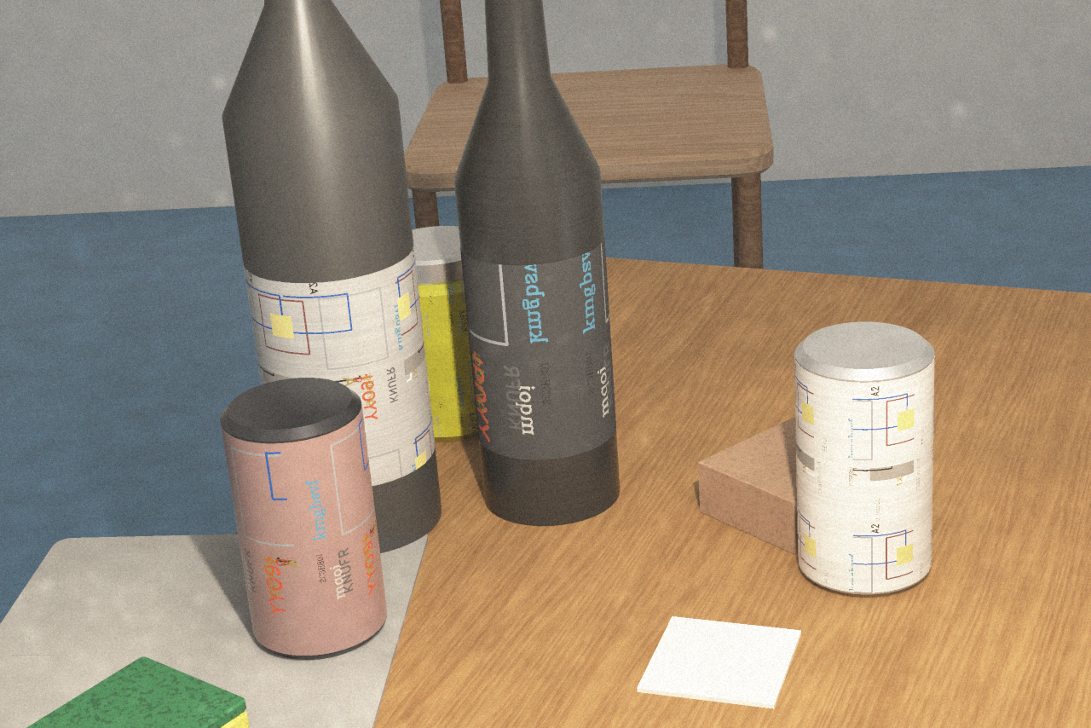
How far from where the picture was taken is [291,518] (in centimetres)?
83.2

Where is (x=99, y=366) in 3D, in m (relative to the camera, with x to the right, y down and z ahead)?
(-0.697, 0.005, 2.832)

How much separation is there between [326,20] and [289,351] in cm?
16.6

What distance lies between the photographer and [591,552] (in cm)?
94.7

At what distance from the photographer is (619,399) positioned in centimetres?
112.2

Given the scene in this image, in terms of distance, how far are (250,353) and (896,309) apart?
1.760 m

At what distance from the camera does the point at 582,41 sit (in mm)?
3368

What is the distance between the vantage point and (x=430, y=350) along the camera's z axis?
3.457ft

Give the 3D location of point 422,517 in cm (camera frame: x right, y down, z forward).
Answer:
(-6.6, 8.2, 96.8)

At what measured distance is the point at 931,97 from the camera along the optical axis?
11.043ft

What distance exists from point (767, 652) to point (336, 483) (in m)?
0.215

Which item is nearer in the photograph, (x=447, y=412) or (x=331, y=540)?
(x=331, y=540)

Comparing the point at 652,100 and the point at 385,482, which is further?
the point at 652,100

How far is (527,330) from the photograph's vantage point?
0.932 metres

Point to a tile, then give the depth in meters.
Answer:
(721, 661), 0.840 meters

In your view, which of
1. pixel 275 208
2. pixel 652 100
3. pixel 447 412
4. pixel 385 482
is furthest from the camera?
pixel 652 100

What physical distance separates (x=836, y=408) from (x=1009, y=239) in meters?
2.320

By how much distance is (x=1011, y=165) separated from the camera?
3.407 meters
